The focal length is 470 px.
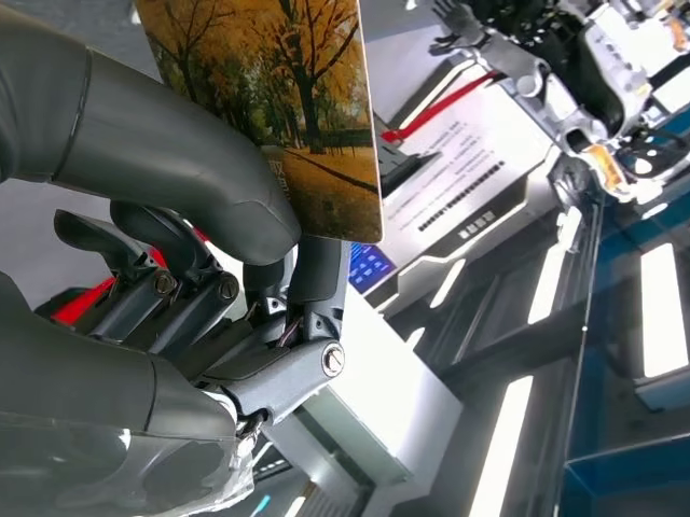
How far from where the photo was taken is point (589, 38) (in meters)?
1.830

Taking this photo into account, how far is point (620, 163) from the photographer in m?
1.975

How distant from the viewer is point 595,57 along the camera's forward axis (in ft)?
5.938

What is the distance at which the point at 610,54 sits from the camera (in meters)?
1.845

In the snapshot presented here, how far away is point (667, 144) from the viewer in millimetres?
1920

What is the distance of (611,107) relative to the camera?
5.921ft
